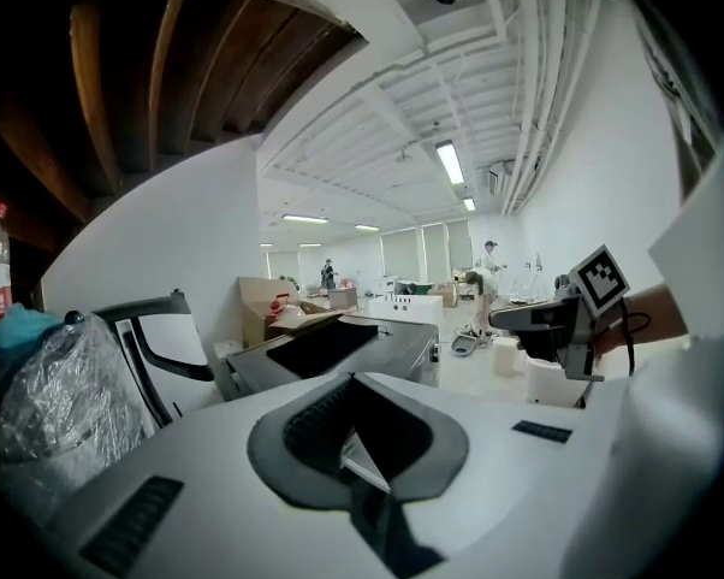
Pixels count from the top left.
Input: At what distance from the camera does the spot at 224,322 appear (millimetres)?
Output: 1198
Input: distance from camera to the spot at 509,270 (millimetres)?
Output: 4109
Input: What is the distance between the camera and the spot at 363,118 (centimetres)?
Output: 142.8
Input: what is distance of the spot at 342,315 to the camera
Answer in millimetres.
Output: 941
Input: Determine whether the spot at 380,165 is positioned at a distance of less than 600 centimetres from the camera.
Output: yes
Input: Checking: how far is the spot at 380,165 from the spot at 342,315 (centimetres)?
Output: 254.4
